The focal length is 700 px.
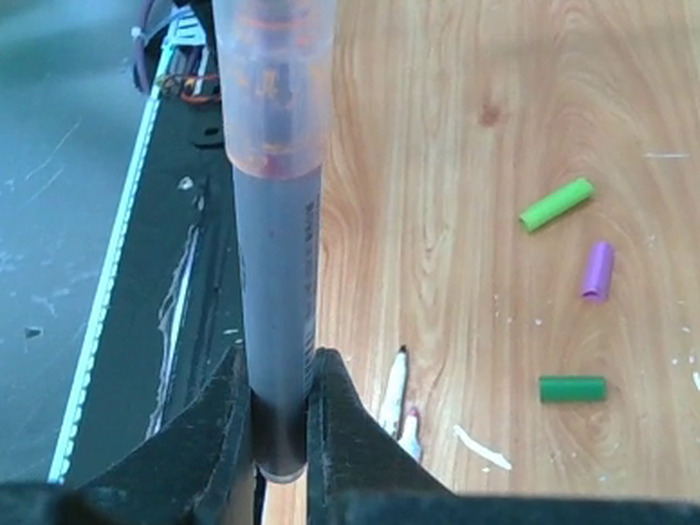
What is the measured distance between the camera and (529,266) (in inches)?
15.33

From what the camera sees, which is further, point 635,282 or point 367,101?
point 367,101

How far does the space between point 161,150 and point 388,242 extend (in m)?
0.191

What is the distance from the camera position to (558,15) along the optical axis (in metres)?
0.472

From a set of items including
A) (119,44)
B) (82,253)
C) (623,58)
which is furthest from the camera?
(119,44)

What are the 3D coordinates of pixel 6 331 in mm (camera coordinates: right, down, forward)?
(-230, 46, 457)

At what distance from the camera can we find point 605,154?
41.1 cm

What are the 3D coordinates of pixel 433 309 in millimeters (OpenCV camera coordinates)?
(46, 26, 390)

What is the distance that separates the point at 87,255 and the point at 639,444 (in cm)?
35.6

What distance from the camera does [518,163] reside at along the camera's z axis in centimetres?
42.4

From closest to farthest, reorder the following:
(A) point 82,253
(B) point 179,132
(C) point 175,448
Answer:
(C) point 175,448 → (A) point 82,253 → (B) point 179,132

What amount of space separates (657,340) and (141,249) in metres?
0.313

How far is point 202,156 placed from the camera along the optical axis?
0.487 m

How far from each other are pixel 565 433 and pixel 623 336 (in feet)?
0.193

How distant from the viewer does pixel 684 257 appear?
0.370m

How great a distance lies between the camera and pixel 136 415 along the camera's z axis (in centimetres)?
40.1

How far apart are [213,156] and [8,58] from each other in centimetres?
26.5

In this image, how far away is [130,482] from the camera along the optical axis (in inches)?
3.05

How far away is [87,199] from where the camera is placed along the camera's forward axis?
49.6 cm

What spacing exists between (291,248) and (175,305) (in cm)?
36.3

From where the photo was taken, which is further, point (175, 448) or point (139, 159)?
point (139, 159)

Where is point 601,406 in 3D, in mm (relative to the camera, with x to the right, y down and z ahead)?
(122, 70, 343)
